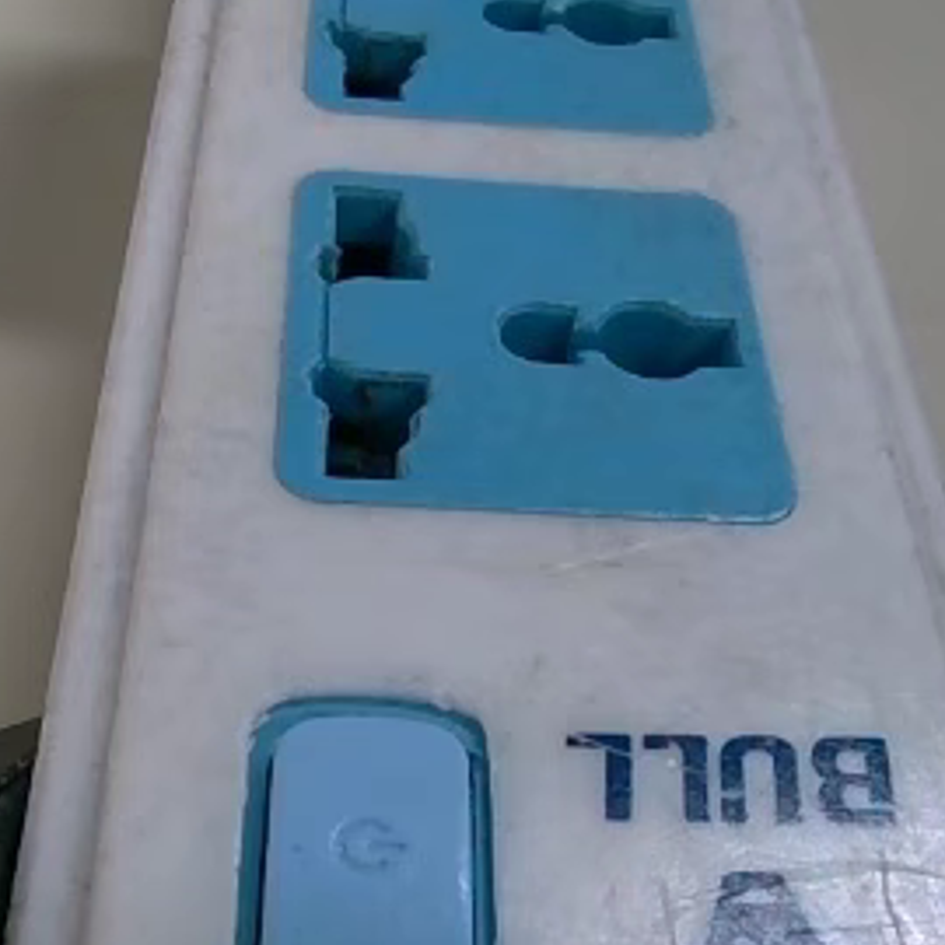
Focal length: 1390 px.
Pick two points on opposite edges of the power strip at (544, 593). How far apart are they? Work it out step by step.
Physical span ≈ 5.9 cm
Edges: (47, 733), (936, 483)
Span in pixels = √((936 − 47)² + (733 − 483)²) = 923 px
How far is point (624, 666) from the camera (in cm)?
8.0
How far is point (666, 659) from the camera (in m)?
0.081
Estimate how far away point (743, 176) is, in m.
0.109
